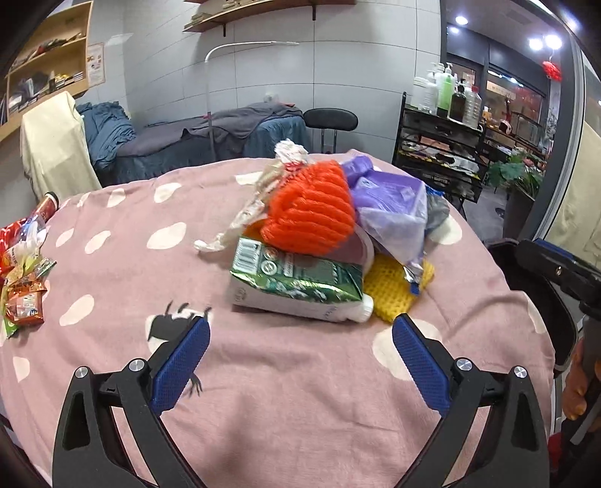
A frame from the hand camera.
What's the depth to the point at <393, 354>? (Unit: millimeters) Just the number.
163

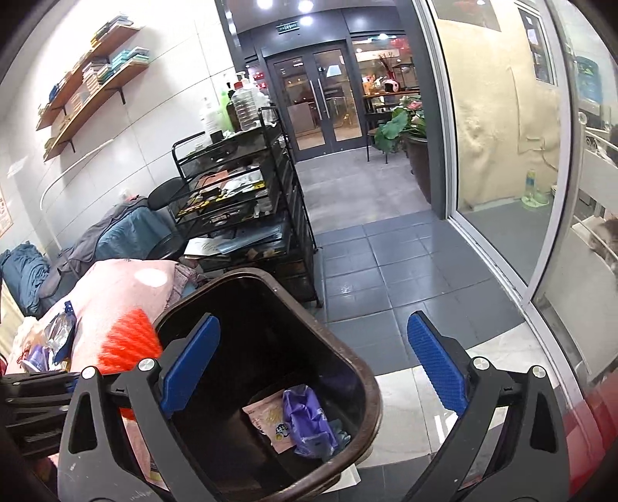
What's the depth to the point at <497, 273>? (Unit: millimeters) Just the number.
903

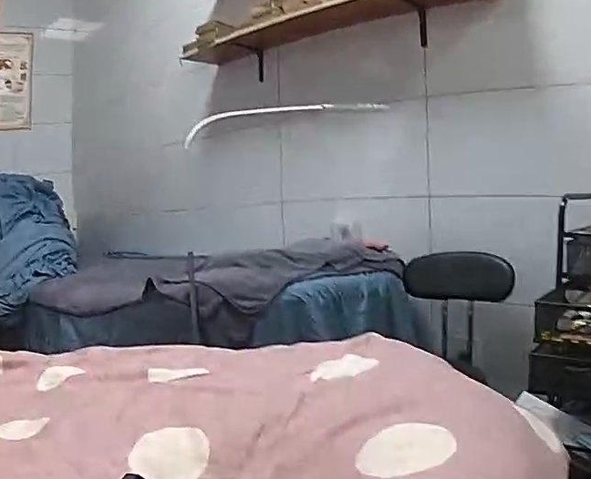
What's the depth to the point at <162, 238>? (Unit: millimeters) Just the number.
2528

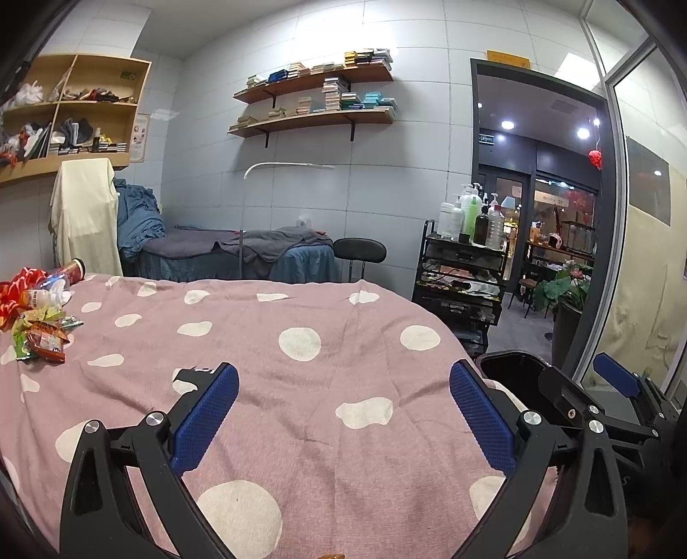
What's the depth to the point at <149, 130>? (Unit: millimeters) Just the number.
1926

